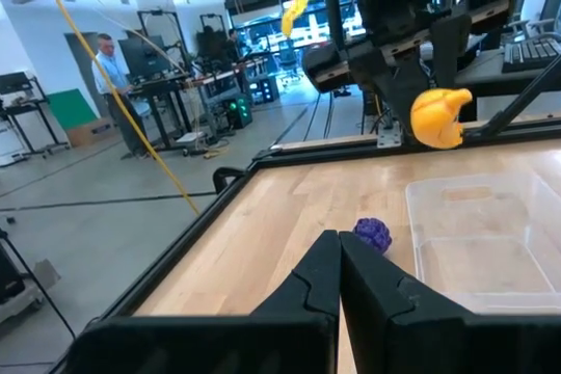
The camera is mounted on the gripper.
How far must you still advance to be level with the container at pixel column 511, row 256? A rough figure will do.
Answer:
Looking down the gripper's axis, the fingertips are behind the container at pixel column 511, row 256 by 22 cm.
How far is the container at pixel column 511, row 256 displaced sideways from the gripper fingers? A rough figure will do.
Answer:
I need to move sideways to line up with the container at pixel column 511, row 256, and the move is 21 cm right.
